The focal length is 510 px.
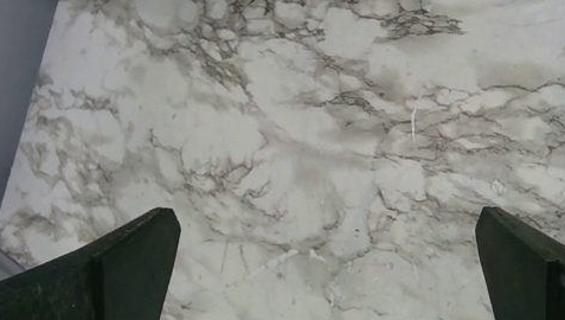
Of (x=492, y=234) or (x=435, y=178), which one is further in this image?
(x=435, y=178)

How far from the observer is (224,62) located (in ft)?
1.669

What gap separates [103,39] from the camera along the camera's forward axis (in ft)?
2.075

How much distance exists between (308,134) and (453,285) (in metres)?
0.171

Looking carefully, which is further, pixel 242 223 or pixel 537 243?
pixel 242 223

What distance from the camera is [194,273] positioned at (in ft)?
1.646

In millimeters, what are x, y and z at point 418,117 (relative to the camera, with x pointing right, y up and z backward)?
(103, 32, -379)

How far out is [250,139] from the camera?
1.566 ft

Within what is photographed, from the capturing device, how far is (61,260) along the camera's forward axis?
11.1 centimetres

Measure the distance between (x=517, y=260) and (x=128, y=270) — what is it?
0.287 feet

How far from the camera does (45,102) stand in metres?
0.692

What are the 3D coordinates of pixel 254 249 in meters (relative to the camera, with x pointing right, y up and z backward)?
(-0.024, -0.079, -0.461)

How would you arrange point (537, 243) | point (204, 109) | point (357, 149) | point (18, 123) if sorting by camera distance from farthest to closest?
point (18, 123), point (204, 109), point (357, 149), point (537, 243)

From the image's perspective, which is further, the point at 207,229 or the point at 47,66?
the point at 47,66

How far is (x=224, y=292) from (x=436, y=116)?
0.249 m

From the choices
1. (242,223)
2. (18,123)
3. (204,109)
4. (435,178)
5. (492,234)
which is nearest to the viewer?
(492,234)

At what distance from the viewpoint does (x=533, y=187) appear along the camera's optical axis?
0.323m

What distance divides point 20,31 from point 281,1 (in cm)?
42.0

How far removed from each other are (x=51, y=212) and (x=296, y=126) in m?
0.369

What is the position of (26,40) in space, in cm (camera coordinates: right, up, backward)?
(-33.7, 15.9, -72.5)

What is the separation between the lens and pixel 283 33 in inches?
18.38

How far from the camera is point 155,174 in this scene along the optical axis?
551 millimetres

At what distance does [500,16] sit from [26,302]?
0.349 m
